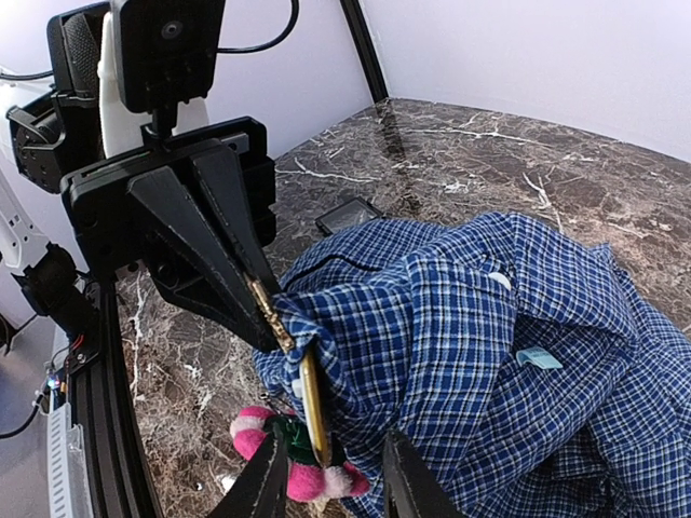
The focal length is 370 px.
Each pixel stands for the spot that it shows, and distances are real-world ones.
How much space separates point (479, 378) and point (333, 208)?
0.38 metres

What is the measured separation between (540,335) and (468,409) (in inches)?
2.55

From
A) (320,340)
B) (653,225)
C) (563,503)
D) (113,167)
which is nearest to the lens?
(320,340)

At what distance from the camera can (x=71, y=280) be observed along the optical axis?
16.89 inches

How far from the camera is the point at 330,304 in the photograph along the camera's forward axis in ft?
0.42

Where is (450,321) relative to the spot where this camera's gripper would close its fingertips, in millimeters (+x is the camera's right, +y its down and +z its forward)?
(42, -29, 37)

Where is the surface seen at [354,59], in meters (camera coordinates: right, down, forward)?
(0.044, -0.463, 0.771)

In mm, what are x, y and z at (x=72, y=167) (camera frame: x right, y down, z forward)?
(-176, -62, 200)

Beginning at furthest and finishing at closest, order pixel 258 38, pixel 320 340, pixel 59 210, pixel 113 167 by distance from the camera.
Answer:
1. pixel 258 38
2. pixel 59 210
3. pixel 113 167
4. pixel 320 340

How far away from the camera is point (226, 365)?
348mm

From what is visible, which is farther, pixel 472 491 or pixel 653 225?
pixel 653 225

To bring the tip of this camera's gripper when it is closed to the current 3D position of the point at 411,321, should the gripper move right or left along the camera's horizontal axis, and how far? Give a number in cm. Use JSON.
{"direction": "right", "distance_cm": 2.8}

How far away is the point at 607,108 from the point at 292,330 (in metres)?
0.56

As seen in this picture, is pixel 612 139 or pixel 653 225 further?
pixel 612 139

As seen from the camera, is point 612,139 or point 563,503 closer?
point 563,503

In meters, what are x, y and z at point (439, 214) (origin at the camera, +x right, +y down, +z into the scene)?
(0.122, -0.053, 0.418)

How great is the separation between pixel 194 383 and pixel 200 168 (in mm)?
274

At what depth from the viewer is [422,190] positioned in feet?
1.53

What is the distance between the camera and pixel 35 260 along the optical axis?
14.71 inches

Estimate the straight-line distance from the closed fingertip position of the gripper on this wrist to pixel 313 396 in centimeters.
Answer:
1.9

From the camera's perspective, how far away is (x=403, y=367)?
12.8 centimetres

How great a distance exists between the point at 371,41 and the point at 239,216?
795mm

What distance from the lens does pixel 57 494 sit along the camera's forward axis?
0.861ft

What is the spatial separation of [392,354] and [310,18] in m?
0.78

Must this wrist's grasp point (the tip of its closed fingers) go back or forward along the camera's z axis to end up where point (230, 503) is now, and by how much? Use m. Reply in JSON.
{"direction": "back", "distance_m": 0.035}

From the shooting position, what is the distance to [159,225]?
0.12 m

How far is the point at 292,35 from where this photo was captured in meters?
0.67
